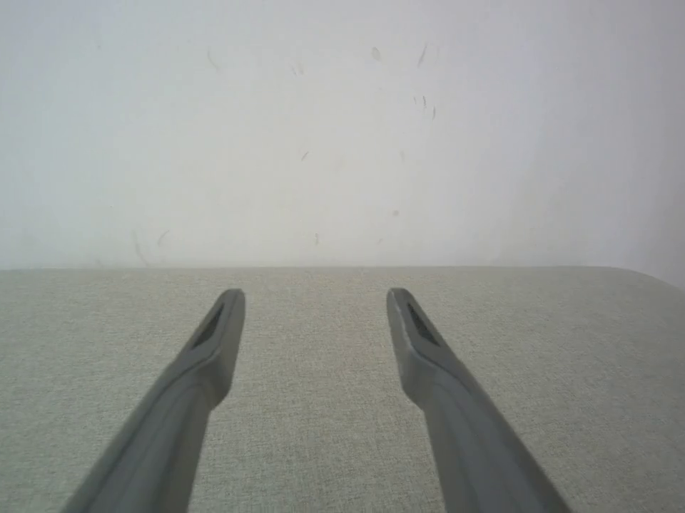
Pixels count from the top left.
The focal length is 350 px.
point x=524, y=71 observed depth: 51.1 centimetres.
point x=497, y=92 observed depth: 51.7 centimetres.
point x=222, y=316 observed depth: 9.1 centimetres.
